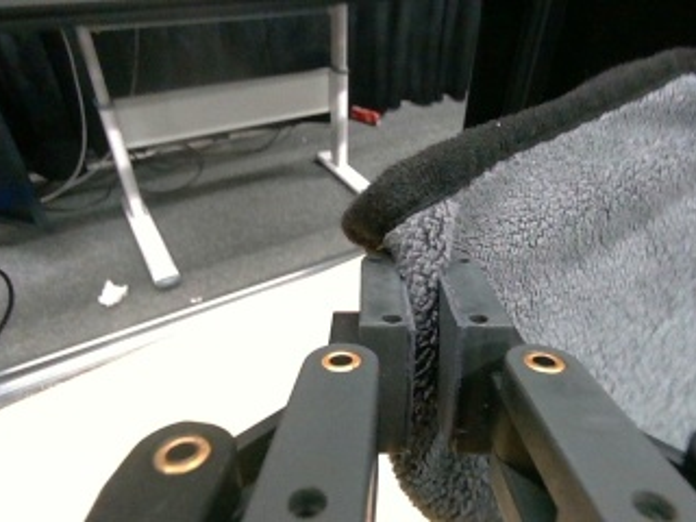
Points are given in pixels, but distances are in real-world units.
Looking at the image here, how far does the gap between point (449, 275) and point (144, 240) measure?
1448mm

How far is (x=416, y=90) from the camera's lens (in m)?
2.305

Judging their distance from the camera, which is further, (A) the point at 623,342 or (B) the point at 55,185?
(B) the point at 55,185

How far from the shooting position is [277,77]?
5.049 feet

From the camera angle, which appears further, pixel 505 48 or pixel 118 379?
pixel 505 48

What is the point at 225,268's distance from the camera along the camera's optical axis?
1375 mm

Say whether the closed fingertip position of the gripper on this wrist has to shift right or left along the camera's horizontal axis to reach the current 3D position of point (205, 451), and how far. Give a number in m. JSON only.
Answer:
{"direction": "left", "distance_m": 0.031}

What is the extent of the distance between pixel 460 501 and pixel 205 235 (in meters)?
1.487

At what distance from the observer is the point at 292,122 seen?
6.829 ft

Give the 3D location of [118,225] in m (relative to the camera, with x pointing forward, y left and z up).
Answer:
(1.526, 0.726, 0.114)

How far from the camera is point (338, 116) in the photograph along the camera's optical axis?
1.665 metres

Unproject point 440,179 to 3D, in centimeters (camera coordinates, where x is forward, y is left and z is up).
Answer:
(10.3, -2.0, 1.8)

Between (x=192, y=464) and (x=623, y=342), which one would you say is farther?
(x=623, y=342)

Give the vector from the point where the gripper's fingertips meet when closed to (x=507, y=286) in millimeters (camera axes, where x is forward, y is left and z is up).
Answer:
(-5, -23, 2)

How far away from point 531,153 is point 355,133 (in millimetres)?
2035

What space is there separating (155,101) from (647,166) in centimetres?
146.4

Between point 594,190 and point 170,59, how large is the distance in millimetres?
1825

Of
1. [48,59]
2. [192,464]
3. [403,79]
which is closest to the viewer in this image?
[192,464]

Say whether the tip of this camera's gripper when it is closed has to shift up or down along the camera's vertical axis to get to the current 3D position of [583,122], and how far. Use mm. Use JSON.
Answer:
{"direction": "up", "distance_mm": 50}

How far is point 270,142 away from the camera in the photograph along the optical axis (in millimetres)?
1987

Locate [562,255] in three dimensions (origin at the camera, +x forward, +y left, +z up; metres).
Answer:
(0.124, -0.058, 0.001)

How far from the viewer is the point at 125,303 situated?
1261mm

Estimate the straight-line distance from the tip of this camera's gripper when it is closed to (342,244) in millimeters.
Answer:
1365

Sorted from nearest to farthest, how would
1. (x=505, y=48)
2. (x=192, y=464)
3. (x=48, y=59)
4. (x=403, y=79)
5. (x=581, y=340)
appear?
(x=192, y=464) < (x=581, y=340) < (x=505, y=48) < (x=48, y=59) < (x=403, y=79)

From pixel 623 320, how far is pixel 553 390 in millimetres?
74

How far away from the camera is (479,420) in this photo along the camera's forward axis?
0.076m

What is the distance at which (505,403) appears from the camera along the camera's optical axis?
0.067 metres
